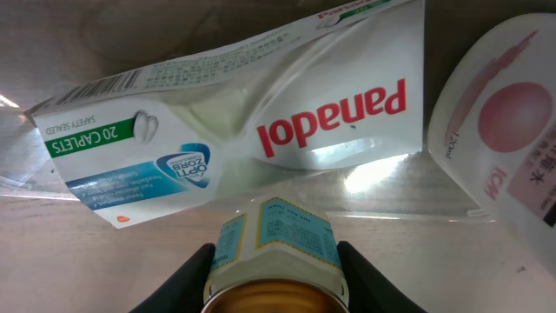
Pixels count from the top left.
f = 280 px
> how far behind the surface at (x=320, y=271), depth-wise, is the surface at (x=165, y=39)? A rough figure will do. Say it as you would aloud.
three centimetres
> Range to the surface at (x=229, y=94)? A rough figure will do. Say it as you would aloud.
eight centimetres
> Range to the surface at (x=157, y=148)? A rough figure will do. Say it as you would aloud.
nine centimetres
